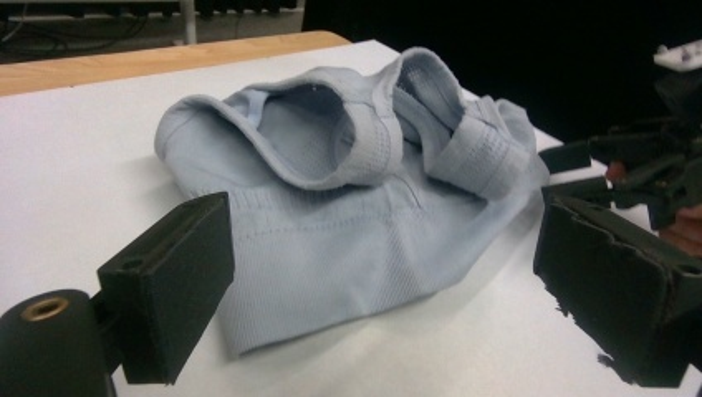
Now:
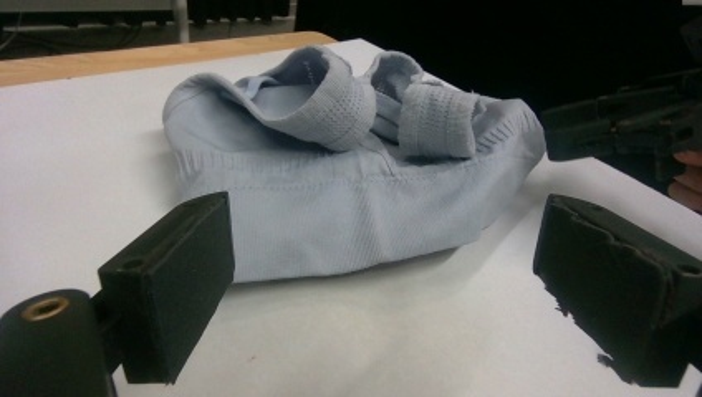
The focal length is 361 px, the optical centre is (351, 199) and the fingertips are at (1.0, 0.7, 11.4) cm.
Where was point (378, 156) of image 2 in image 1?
[404, 188]
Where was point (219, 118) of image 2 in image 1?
[220, 141]
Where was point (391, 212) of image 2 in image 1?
[423, 244]
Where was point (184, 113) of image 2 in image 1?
[182, 141]
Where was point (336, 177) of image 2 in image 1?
[367, 211]
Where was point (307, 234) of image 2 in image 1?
[337, 273]
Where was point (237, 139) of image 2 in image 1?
[245, 166]
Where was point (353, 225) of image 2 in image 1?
[386, 260]
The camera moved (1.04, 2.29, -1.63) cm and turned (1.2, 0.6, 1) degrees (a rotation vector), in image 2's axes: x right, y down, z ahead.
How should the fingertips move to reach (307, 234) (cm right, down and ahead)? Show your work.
In image 1: (337, 273)
Lens distortion: small
Corrected for the turn = (337, 273) rotated by (-1.2, -0.6, -1) degrees = (335, 281)
Disparity in y = 281 - 234 = 47 px
Pixels from centre = 281 - 199 = 82 px
Depth = (focal length · move down - pixels from centre · move ahead) / disparity = (361 · 2.29 - 82 · (-1.63)) / 47 = (826.69 - (-133.66)) / 47 = 960.35 / 47 = 20.4 cm
Right of the camera = (x - centre x) · depth / focal length = (307 - 351) · 20.4 / 361 = -2.5 cm
Down from the camera = (y - centre y) · depth / focal length = (234 - 199) · 20.4 / 361 = 2.0 cm
Offset = (right, down, depth) - fingertips = (-2.5, 2.0, 20.4) - (1.0, 0.7, 11.4) = (-3.5, 1.3, 9.0) cm
Between the fingers? no
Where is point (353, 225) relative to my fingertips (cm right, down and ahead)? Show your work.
In image 1: (386, 260)
Lens distortion: small
Corrected for the turn = (386, 260) rotated by (-1.2, -0.6, -1) degrees = (383, 267)
Disparity in y = 267 - 225 = 42 px
Pixels from centre = 267 - 199 = 68 px
Depth = (focal length · move down - pixels from centre · move ahead) / disparity = (361 · 2.29 - 68 · (-1.63)) / 42 = (826.69 - (-110.84)) / 42 = 937.53 / 42 = 22.3 cm
Right of the camera = (x - centre x) · depth / focal length = (353 - 351) · 22.3 / 361 = 0.1 cm
Down from the camera = (y - centre y) · depth / focal length = (225 - 199) · 22.3 / 361 = 1.6 cm
Offset = (right, down, depth) - fingertips = (0.1, 1.6, 22.3) - (1.0, 0.7, 11.4) = (-0.9, 0.9, 10.9) cm
Between the fingers? no
